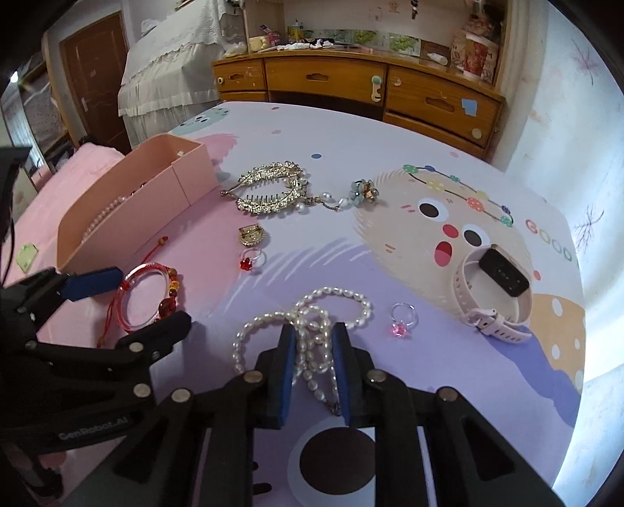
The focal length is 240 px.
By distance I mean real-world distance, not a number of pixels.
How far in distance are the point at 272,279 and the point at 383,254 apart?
0.077 m

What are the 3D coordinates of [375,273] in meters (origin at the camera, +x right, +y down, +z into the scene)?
(0.040, 0.003, 0.151)

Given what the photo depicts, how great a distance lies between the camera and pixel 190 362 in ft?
0.398

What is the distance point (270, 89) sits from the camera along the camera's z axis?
747 mm

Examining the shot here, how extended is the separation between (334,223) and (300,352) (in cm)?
9.8

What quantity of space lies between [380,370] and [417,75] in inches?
28.74

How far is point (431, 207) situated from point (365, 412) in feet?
0.584

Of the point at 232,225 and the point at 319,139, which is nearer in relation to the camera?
the point at 232,225

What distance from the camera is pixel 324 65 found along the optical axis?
568 millimetres

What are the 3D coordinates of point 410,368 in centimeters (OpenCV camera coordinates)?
(5.4, 5.5, 11.6)

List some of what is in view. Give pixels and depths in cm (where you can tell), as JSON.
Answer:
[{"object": "gold hair comb", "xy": [268, 191], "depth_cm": 20.0}, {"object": "pink smartwatch", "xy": [495, 288], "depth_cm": 13.8}, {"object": "pearl necklace", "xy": [343, 296]}, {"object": "wooden dresser", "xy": [351, 81], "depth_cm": 57.5}, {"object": "pink-stone ring", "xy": [402, 320]}, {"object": "red-stone ring", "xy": [249, 261]}]

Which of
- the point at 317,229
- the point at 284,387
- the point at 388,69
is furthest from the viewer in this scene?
the point at 388,69

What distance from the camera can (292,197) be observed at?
0.184 meters

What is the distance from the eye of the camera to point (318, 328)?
13.0 cm

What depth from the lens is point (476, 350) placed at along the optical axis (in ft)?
0.381

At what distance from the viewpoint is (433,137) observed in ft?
1.879

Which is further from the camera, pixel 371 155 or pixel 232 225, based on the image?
pixel 371 155

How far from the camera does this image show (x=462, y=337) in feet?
0.400
